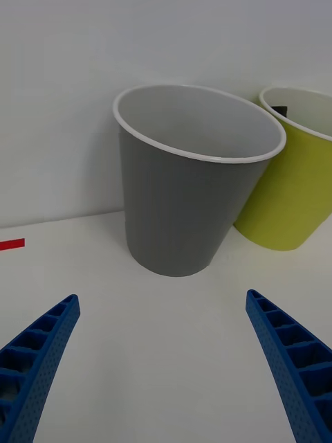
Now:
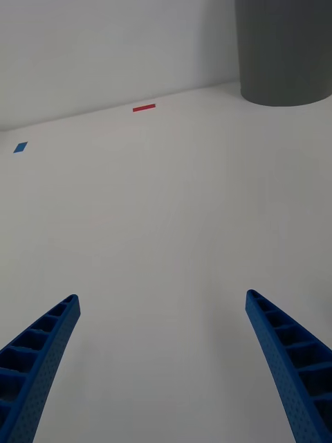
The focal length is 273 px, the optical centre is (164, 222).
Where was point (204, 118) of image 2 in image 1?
[82, 285]
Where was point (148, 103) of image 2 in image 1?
[16, 236]
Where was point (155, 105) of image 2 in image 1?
[24, 241]
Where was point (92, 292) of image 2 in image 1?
out of view
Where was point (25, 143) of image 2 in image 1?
out of view
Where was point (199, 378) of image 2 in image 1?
out of view
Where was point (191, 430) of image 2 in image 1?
out of view
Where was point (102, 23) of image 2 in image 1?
out of view
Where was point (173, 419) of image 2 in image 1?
out of view
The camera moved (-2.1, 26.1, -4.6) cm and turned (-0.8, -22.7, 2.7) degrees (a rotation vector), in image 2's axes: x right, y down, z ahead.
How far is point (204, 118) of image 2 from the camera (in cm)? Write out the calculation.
Match in image 1: (82, 285)
Lens distortion: small
Corrected for the turn = (82, 285) rotated by (0.8, 22.7, -2.7) degrees = (195, 280)
Disparity in y = 280 - 118 = 162 px
Pixels from centre = 280 - 222 = 58 px
Depth = (focal length * move down - pixels from centre * move ahead) / disparity = (273 * 26.1 - 58 * (-4.6)) / 162 = (7125.3 - (-266.8)) / 162 = 7392.1 / 162 = 45.6 cm
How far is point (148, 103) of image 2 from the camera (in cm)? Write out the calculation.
Match in image 1: (16, 236)
Lens distortion: small
Corrected for the turn = (16, 236) rotated by (0.8, 22.7, -2.7) degrees = (137, 234)
Disparity in y = 234 - 103 = 131 px
Pixels from centre = 234 - 222 = 12 px
Depth = (focal length * move down - pixels from centre * move ahead) / disparity = (273 * 26.1 - 12 * (-4.6)) / 131 = (7125.3 - (-55.2)) / 131 = 7180.5 / 131 = 54.8 cm
